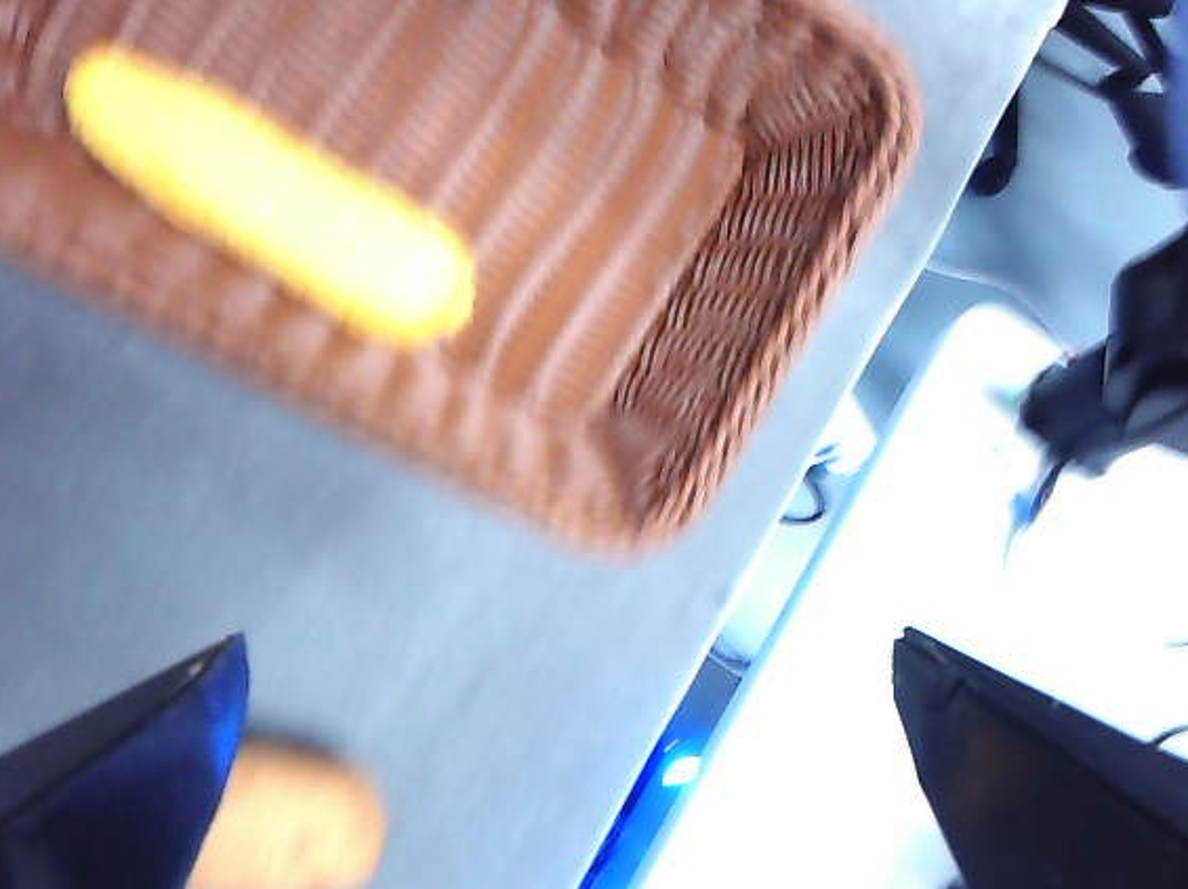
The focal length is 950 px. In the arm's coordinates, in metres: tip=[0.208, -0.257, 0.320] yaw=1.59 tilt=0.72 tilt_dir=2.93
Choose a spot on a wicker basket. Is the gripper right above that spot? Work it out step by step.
Wicker basket: at (663, 148)
Going straight down, the gripper lands at: (438, 763)
Gap right in the image ≈ 0.085 m
Gap up in the image ≈ 0.259 m
Image right, in the arm's axes = (cos(yaw), sin(yaw)) = (cos(1.59), sin(1.59)) = (-0.019, 1.000)
Image up, in the arm's axes = (-sin(yaw), cos(yaw)) = (-1.000, -0.019)
Move = gap right * image right + gap up * image up = 0.085 * (-0.019, 1.000) + 0.259 * (-1.000, -0.019) = (-0.261, 0.080) m
Target = tip + move = (0.208, -0.257) + (-0.261, 0.080) = (-0.053, -0.177) m
Length of the move = sqrt((-0.261)^2 + 0.080^2) = 0.273 m
Lined up (within 0.02 m)? 0.273 >= 0.02, so no
